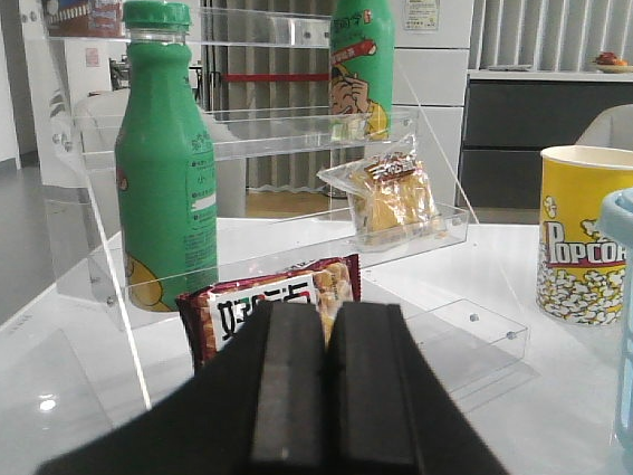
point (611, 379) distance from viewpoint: 0.495 m.
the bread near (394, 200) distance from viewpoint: 0.506 m.
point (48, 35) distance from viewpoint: 0.436 m.
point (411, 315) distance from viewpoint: 0.599 m.
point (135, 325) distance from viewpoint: 0.376 m.
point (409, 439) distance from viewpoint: 0.074 m.
